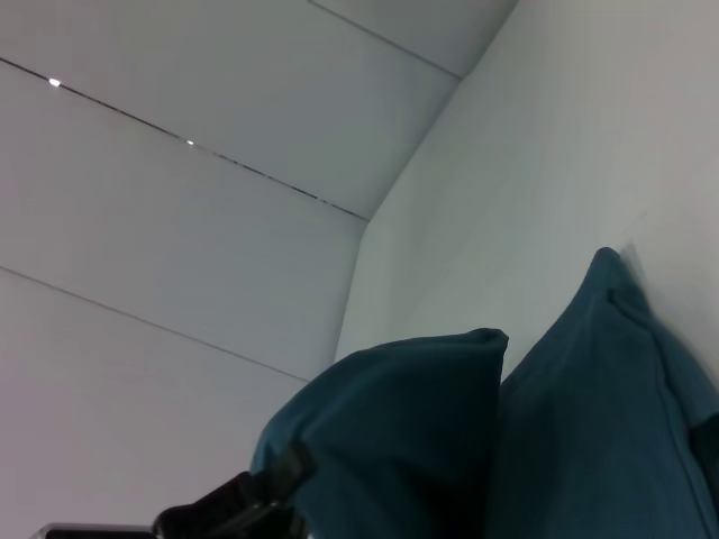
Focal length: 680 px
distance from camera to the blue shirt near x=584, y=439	40 cm
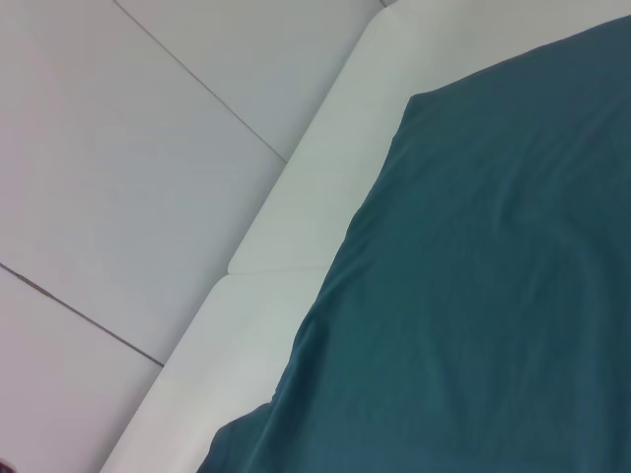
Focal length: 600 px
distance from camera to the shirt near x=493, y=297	47 cm
